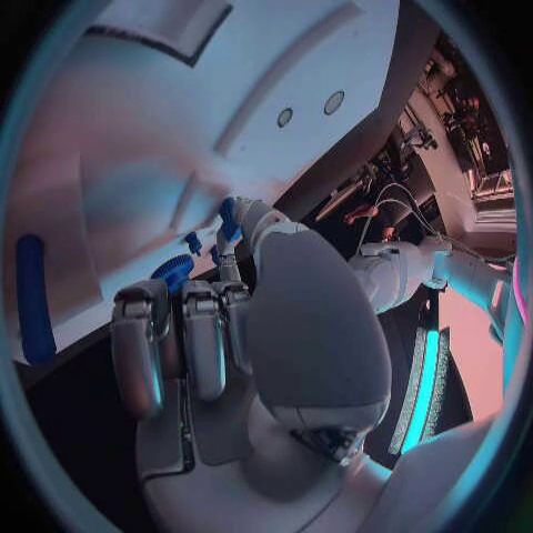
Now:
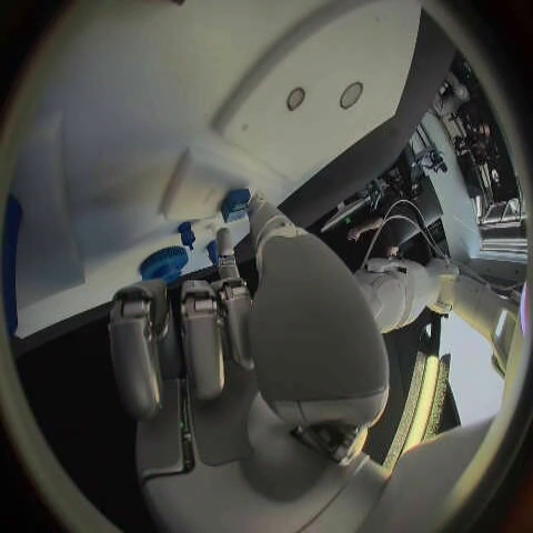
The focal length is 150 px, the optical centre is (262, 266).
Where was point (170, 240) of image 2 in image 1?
[179, 250]
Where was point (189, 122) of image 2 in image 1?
[195, 150]
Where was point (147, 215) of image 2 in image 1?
[158, 231]
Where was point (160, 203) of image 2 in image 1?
[171, 219]
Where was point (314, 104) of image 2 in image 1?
[301, 118]
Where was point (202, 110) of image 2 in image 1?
[206, 139]
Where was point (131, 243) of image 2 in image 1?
[144, 258]
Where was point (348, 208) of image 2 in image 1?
[341, 194]
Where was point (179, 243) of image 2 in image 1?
[187, 252]
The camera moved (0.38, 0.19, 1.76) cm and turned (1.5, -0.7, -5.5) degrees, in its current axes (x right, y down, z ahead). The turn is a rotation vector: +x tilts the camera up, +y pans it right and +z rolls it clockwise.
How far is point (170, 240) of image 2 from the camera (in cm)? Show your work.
Same point in image 1: (179, 250)
Lens distortion: too large to triangulate
Depth by eye ≈ 13.9 cm
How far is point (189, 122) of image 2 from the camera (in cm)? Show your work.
Same point in image 1: (195, 150)
Lens distortion: too large to triangulate
Depth by eye ≈ 5.5 cm
